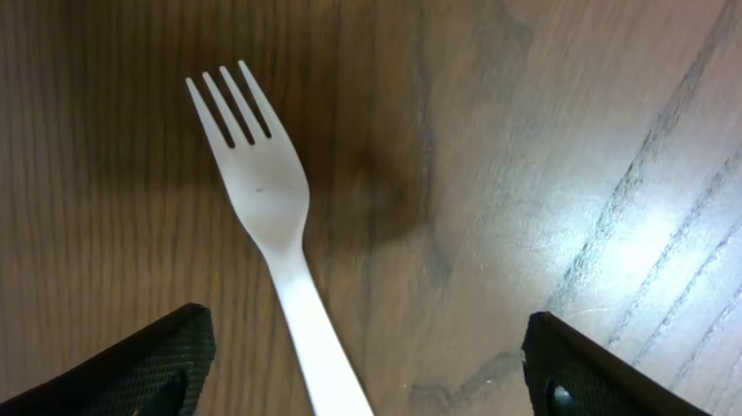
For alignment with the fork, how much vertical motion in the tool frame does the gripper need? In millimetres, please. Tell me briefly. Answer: Around 21 mm up, I think.
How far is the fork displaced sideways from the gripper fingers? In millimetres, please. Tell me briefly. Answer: Looks like 33 mm to the left.
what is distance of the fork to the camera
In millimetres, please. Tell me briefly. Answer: Approximately 131 mm.
